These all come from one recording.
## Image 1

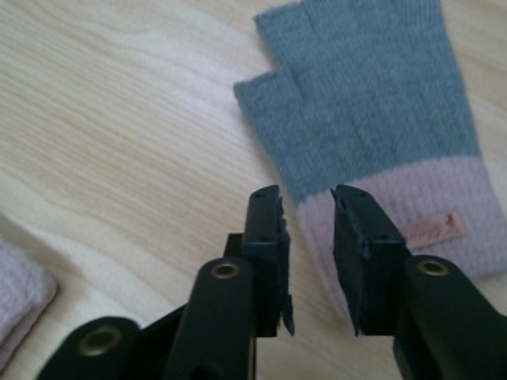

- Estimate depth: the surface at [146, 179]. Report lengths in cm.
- ~16.8 centimetres
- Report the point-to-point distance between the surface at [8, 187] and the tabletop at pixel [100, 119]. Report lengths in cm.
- ~5.4 centimetres
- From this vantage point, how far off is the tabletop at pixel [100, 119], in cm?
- ~17.8 centimetres
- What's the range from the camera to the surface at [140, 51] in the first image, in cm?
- ~18.6 centimetres
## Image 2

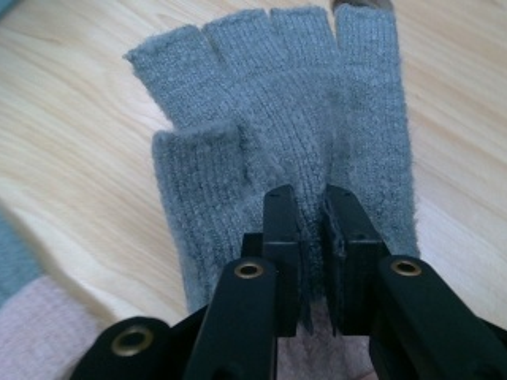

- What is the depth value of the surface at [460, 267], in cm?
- ~19.9 centimetres
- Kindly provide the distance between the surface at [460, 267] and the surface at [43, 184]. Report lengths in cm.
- ~26.5 centimetres
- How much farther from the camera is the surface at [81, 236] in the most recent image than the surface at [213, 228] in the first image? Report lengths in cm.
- 5.8 centimetres
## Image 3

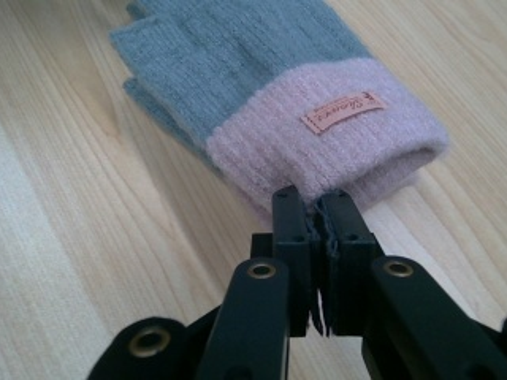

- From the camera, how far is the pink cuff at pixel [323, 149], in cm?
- ~11.5 centimetres
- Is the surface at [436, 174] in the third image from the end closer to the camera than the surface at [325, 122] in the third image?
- no
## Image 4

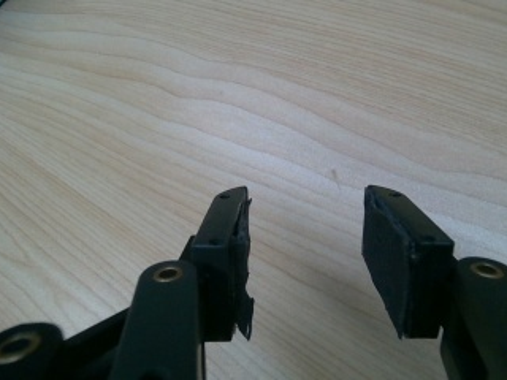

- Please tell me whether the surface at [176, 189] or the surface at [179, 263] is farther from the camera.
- the surface at [176, 189]
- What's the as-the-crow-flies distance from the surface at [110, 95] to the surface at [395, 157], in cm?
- ~15.7 centimetres
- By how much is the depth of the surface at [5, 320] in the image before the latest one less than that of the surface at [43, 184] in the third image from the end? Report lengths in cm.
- 9.8 centimetres
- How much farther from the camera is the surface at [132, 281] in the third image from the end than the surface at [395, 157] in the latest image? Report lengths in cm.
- 6.2 centimetres
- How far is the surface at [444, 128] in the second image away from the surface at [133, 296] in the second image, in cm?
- ~22.6 centimetres
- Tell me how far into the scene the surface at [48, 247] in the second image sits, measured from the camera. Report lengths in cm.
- ~21.6 centimetres
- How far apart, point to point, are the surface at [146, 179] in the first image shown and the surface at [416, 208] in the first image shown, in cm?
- ~12.2 centimetres
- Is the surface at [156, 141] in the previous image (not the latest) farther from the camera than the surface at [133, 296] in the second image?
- no
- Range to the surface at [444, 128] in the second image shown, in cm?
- ~22.7 centimetres
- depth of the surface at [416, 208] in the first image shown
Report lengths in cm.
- ~13.9 centimetres
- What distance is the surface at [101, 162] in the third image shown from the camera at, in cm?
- ~15.5 centimetres
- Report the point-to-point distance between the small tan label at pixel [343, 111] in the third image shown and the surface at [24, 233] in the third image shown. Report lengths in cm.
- ~13.3 centimetres
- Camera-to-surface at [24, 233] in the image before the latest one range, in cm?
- ~14.2 centimetres
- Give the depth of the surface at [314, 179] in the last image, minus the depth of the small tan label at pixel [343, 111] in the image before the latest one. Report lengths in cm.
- 2.0 centimetres
